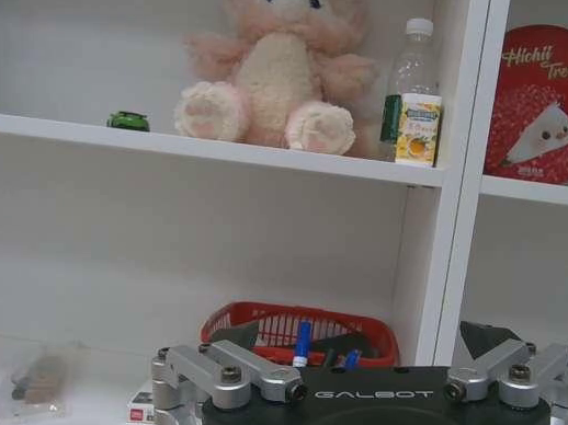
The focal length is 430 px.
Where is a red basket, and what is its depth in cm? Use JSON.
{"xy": [279, 320], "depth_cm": 69.1}
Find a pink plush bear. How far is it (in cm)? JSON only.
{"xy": [279, 79], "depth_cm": 52.9}
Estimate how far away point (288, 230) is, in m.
0.684
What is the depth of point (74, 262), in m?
0.695
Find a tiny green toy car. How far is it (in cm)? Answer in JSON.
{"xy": [123, 119], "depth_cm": 47.6}
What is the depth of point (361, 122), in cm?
60.9
